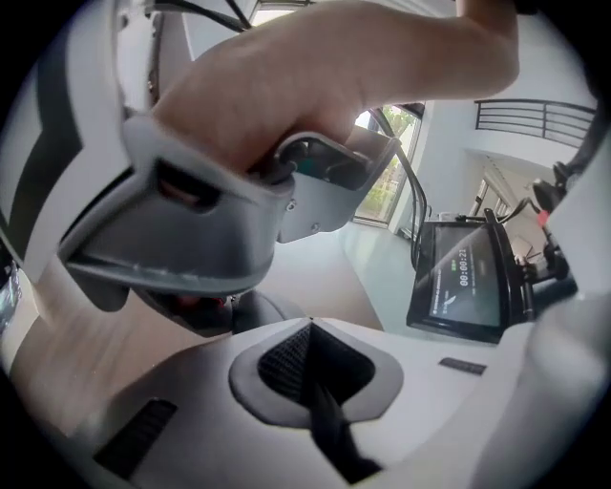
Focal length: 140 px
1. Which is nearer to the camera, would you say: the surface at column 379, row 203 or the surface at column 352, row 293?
the surface at column 352, row 293
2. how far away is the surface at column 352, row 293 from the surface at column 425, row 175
~3.25m
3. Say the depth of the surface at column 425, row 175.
~2.19m
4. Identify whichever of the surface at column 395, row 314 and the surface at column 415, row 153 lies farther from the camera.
the surface at column 415, row 153
